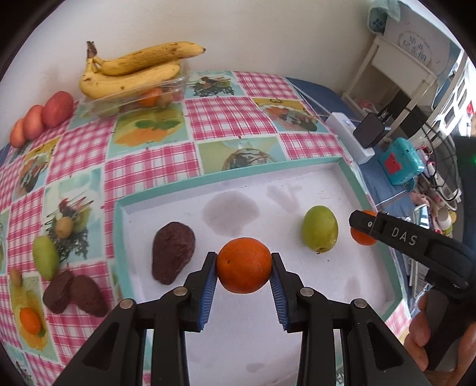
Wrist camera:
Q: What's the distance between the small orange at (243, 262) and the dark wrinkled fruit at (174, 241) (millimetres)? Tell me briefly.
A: approx 70 millimeters
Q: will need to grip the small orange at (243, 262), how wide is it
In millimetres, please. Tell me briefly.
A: Best guess: 32 millimeters.
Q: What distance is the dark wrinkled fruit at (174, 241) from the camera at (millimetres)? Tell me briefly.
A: Approximately 141 millimeters.
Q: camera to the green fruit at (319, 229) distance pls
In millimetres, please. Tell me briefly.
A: 166 millimeters or so.
